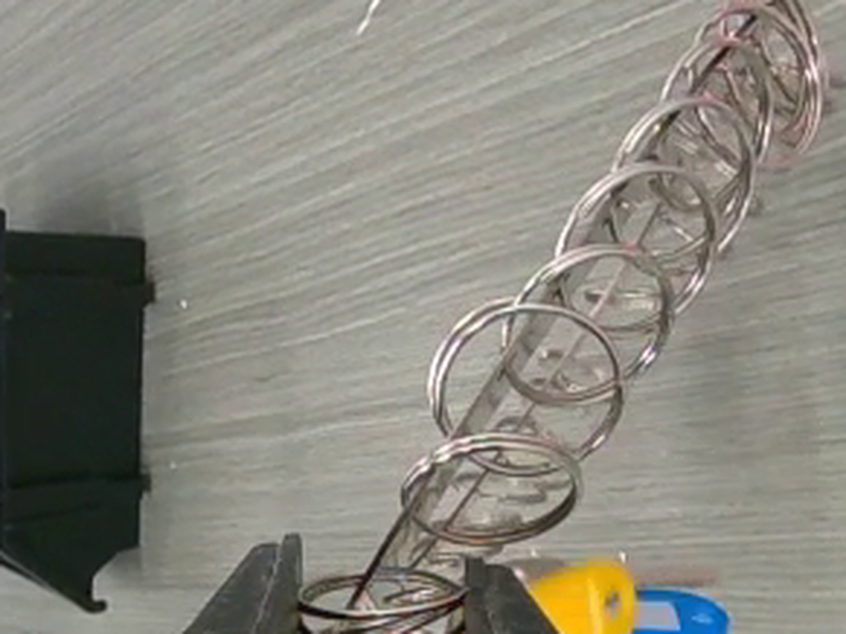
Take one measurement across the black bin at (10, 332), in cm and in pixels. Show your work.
Physical size ~ 13.9 cm
Edges: (3, 565), (13, 234)
Apparent size = sqrt((13 - 3)**2 + (565 - 234)**2) = 331 px
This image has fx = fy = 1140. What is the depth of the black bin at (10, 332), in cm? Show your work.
Distance = focal length * physical size / apparent size = 1140 * 13.9 / 331 = 47.9 cm
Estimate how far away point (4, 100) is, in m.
0.590
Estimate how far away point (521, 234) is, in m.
0.370
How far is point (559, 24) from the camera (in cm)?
35.3
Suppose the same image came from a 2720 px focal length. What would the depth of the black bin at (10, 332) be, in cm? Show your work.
Distance = focal length * physical size / apparent size = 2720 * 13.9 / 331 = 114.2 cm
